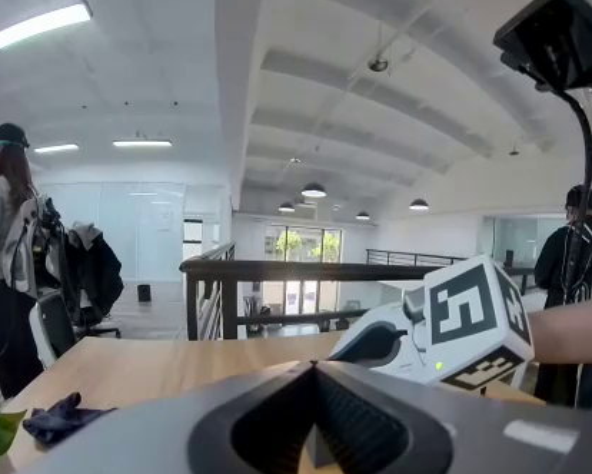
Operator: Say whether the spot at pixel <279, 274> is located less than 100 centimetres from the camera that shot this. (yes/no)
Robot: yes
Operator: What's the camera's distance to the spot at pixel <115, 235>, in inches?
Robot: 149 inches
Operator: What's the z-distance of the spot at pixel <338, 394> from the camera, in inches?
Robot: 3 inches
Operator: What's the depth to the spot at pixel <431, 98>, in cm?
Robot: 276 centimetres
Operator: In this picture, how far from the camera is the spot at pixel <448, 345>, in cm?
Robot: 11 centimetres
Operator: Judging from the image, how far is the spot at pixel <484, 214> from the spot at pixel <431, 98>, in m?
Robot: 2.87 metres
